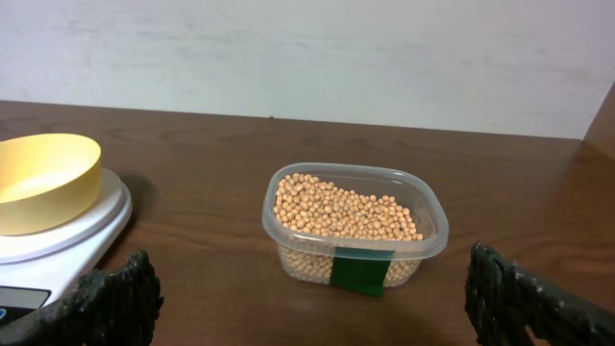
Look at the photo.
Sliding the camera sideways to get the scale near (50, 256) out of the shot quickest, which way should it move, right or left? -> right
Were the bowl near (50, 162) exchanged with an item placed at the very middle of the picture, in which direction, left or right, would the bowl near (50, 162) be carried? -> right
If the bowl near (50, 162) is the target, which direction of camera turn would worsen the aim, left or right? -> right
After a vertical flip (top swapped with bottom), which half of the image would the part of the scale near (50, 256) be in, right or left? -> left
